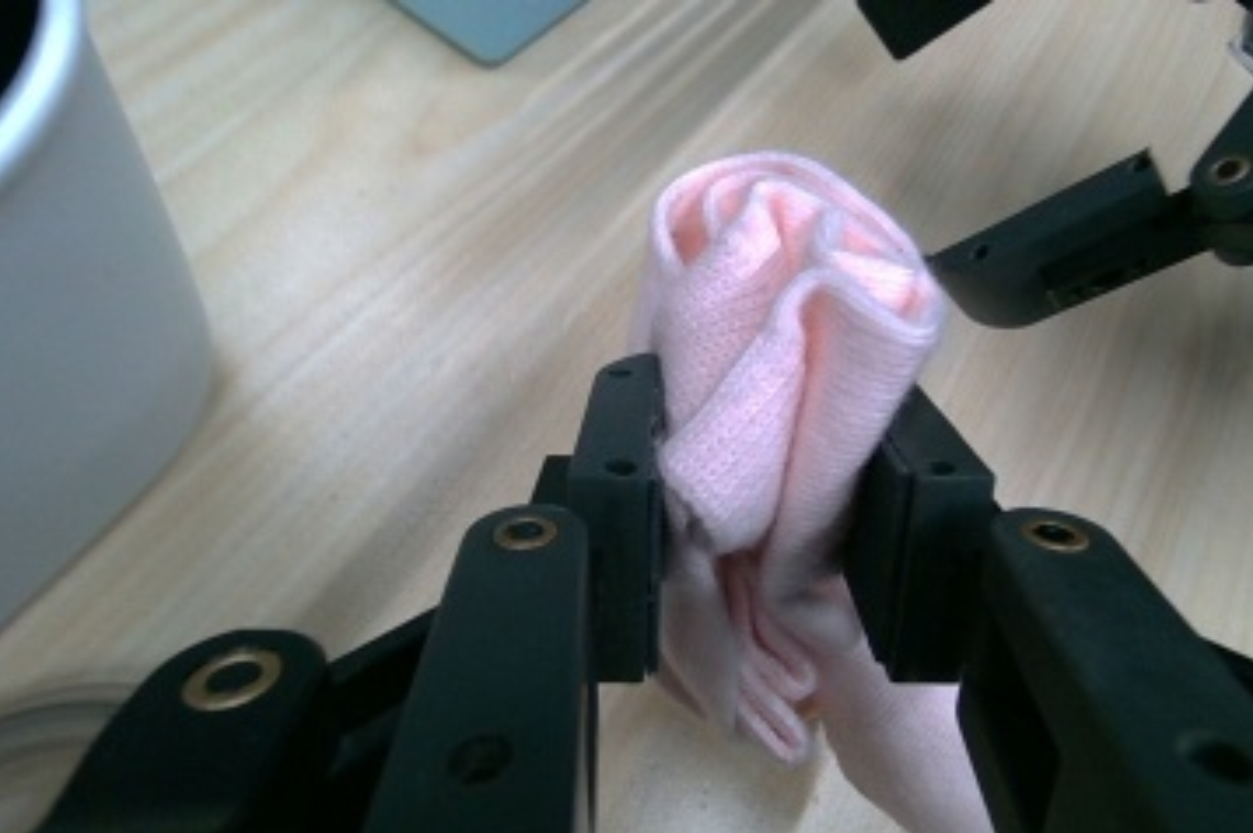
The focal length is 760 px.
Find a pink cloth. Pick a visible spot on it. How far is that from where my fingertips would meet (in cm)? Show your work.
Where the fingertips would meet: at (760, 470), depth ≈ 11.4 cm
Pink cloth: at (792, 302), depth ≈ 8.7 cm
Ahead = object depth - fingertip depth = 8.7 - 11.4 = -2.7 cm
Right of the fingertips ≈ 0.2 cm
Down from the fingertips ≈ -2.1 cm
Total distance = √(ahead² + right² + down²) = √((-2.7)² + 0.2² + (-2.1)²) = 3.4 cm
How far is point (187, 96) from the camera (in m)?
0.161
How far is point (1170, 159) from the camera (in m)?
0.255
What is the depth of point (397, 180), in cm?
16.8
